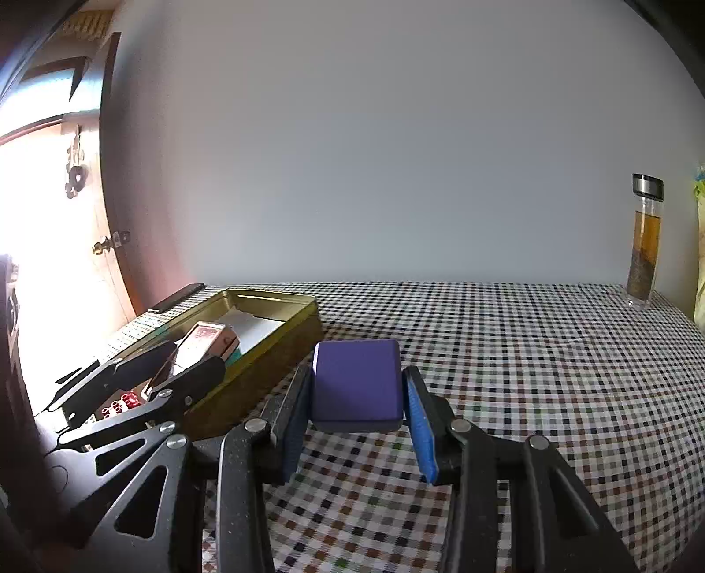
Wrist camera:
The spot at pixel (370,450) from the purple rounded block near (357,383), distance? Approx. 4.1 inches.
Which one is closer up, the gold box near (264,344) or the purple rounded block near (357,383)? The purple rounded block.
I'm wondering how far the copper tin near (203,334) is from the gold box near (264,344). Approx. 3.5 inches.
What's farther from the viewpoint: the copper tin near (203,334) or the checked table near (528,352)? The checked table.
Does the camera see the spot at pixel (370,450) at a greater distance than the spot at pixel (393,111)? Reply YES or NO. NO.
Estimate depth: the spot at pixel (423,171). Approx. 15.3 inches.
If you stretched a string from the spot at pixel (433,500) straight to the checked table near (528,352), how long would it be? Approx. 7.3 inches.
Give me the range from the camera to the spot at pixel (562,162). Approx. 11.6 inches.
